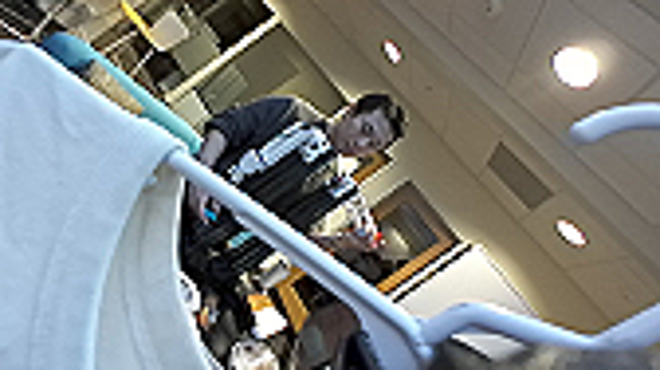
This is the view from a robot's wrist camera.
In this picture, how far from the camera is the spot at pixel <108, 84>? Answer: ~156.8 centimeters
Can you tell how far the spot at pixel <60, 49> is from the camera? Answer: ~143.6 centimeters
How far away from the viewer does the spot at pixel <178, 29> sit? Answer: ~318.9 centimeters
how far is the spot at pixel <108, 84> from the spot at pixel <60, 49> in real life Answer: ~20.3 centimeters
